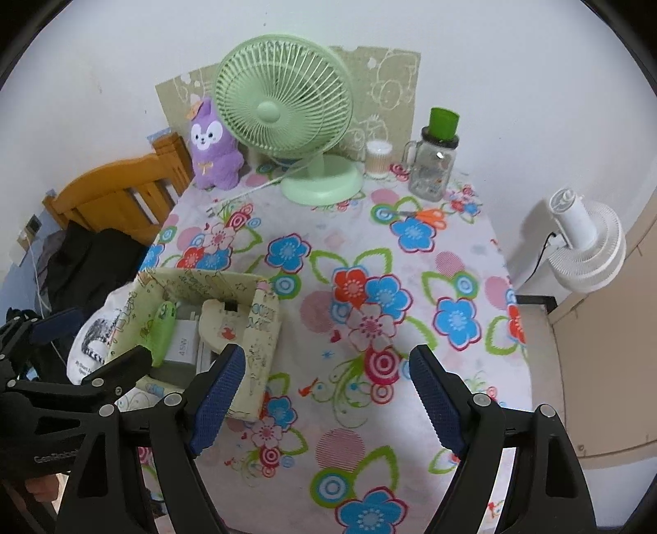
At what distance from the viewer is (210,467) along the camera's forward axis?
23.7cm

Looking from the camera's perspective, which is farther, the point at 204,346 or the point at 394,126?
the point at 394,126

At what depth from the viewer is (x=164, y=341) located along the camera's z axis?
0.26 m

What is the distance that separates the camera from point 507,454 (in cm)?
21.3

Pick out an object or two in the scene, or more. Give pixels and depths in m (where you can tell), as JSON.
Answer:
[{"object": "green panda speaker", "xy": [161, 332], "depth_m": 0.268}, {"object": "green desk fan", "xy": [283, 111], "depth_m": 0.277}, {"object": "cream bear-shaped case", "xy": [221, 324], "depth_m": 0.282}, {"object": "cotton-swab jar", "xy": [377, 157], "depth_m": 0.469}, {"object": "white fan", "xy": [587, 247]}, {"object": "pale green cartoon-print storage box", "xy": [262, 329], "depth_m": 0.265}]

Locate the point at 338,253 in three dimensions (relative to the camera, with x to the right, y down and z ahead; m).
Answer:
(0.019, -0.045, 0.408)

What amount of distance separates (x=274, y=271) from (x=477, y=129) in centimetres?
54.8

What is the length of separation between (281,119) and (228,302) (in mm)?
258

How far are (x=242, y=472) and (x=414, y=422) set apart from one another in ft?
0.73

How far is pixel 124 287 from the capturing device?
0.59 m

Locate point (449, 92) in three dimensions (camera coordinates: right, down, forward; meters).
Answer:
(0.258, -0.397, 0.375)

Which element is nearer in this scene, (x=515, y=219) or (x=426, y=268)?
(x=426, y=268)

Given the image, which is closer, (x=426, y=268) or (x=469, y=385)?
(x=469, y=385)

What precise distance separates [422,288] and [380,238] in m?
0.11

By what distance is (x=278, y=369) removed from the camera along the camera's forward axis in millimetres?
310

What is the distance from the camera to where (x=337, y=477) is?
9.16 inches

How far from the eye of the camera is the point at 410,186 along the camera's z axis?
475 mm

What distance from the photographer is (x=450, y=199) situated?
18.56 inches
